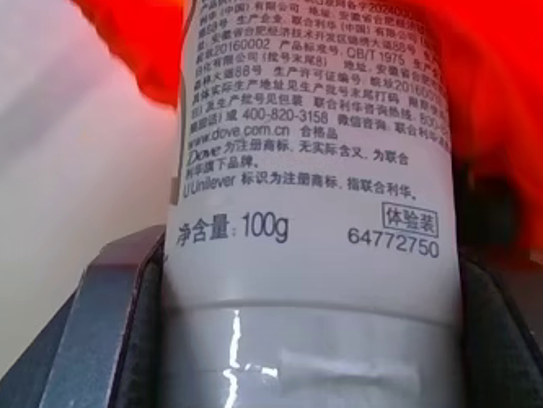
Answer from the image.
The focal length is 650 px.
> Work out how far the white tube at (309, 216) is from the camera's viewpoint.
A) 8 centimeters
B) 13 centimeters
A
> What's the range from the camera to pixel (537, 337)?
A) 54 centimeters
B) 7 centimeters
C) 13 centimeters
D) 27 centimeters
B
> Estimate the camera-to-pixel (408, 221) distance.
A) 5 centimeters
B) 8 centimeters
B
